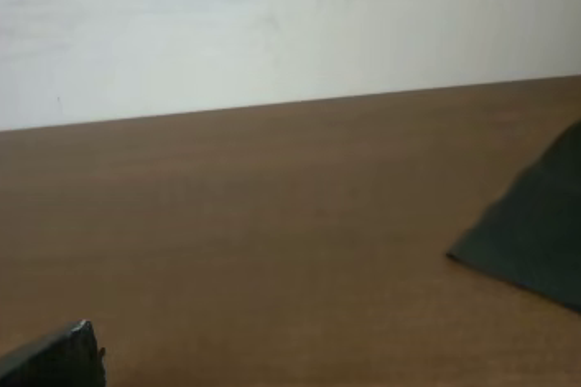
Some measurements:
Input: what is distance of the cloth near 553,239 to the camera
Output: around 369 mm
Input: Is the cloth near 553,239 left or right of the robot hand?
Output: right
